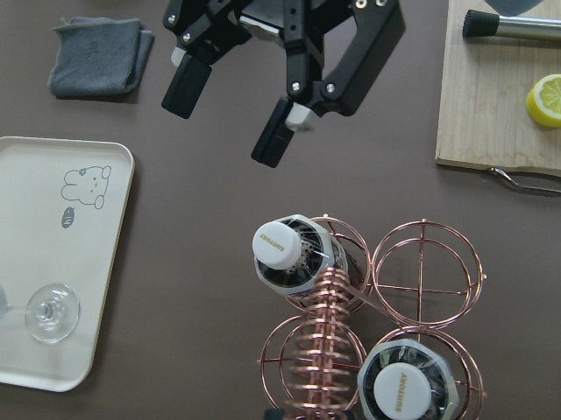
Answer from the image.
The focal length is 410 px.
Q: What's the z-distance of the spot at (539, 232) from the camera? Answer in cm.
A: around 45.7 cm
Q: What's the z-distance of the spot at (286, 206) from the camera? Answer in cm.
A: around 49.8 cm
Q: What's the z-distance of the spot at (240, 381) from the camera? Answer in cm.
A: around 45.1 cm
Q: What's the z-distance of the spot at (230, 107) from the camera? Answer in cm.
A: around 54.3 cm
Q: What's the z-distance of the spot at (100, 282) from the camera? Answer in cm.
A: around 49.7 cm
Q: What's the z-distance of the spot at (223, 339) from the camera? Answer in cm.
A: around 46.5 cm
